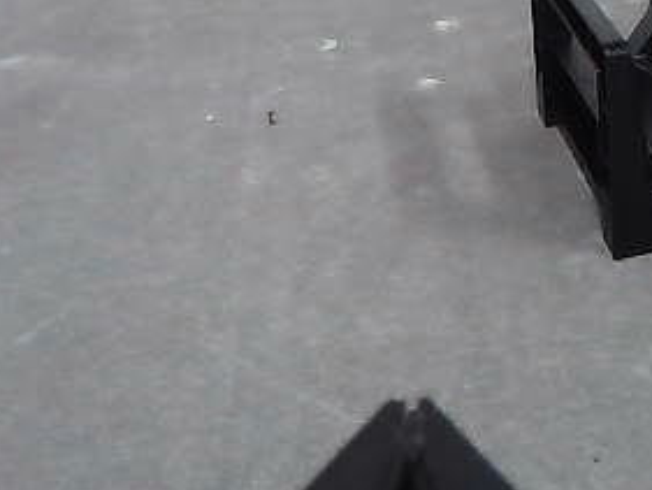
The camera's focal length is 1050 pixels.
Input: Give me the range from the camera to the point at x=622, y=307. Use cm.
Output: 33.9 cm
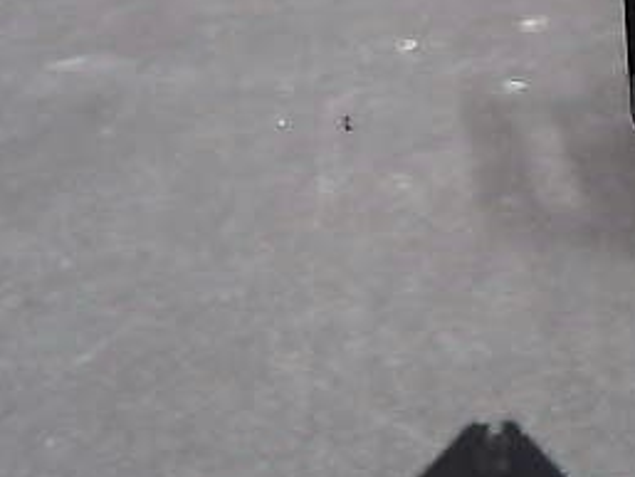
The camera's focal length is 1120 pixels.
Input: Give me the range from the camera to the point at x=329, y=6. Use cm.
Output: 64.3 cm
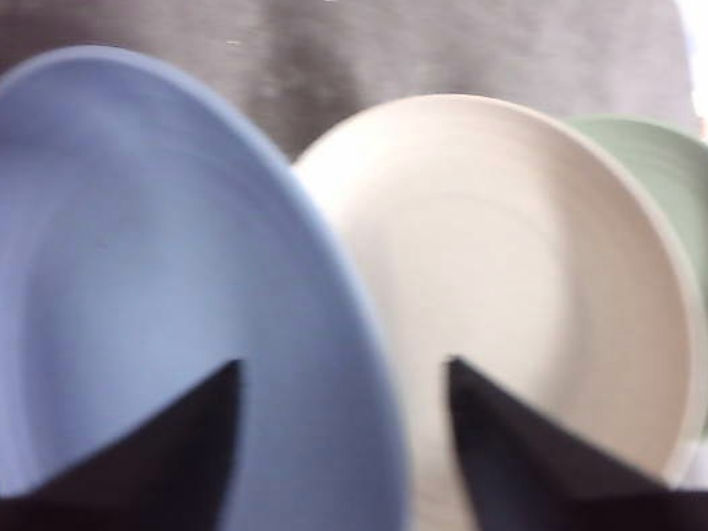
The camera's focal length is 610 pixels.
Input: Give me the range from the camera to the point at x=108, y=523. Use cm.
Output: 7.3 cm
